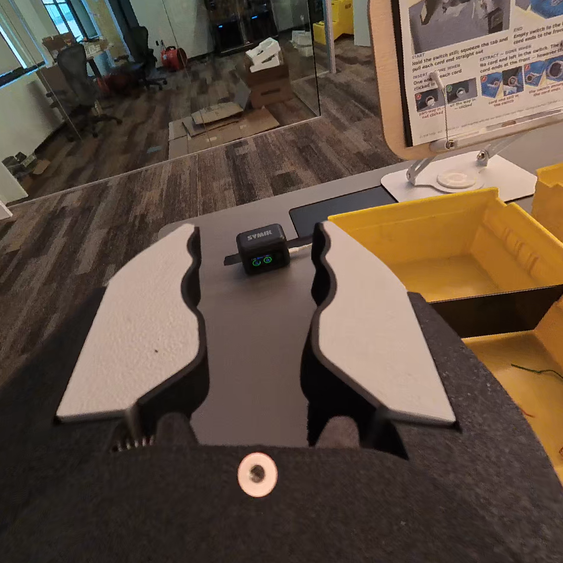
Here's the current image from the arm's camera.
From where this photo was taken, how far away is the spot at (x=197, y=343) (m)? Roughly 0.076 m.
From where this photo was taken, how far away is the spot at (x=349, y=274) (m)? Roughly 0.100 m.
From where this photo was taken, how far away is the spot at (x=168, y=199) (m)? Roughly 2.229 m.
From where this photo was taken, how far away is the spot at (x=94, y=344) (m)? Roughly 0.073 m.
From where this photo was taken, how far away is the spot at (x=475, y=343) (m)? Roughly 0.393 m.
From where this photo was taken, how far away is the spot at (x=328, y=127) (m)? Roughly 2.568 m.
